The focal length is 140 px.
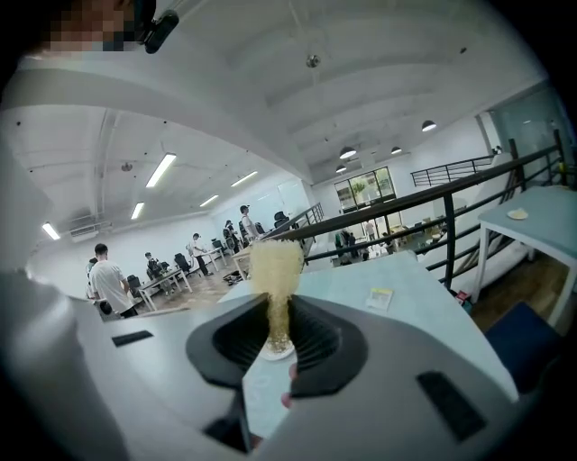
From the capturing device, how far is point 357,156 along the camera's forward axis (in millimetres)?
4908

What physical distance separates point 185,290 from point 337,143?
7.29m

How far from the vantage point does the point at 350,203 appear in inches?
209.64

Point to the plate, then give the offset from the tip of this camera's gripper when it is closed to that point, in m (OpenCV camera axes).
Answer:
(279,350), offset (0.005, 0.055, -0.010)

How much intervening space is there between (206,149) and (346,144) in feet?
16.20

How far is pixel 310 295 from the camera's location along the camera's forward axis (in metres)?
0.60

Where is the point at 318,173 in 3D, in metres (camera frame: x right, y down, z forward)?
(1.599, -2.458, 5.650)

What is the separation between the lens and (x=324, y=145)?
4.44 m

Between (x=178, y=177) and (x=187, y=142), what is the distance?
143.8 cm

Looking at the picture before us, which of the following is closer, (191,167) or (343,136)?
(191,167)

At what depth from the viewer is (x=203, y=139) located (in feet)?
8.36

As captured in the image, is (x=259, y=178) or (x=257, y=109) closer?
(x=257, y=109)

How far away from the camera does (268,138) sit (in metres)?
1.95

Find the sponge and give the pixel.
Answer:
[276,266]

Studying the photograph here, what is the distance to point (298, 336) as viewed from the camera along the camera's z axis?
84 millimetres

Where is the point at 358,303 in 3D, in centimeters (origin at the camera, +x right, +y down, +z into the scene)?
(28.2, 27.9, 42.9)

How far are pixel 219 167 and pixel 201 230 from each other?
263.8cm

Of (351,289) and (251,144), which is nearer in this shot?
(351,289)

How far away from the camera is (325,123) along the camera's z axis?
329.0 cm
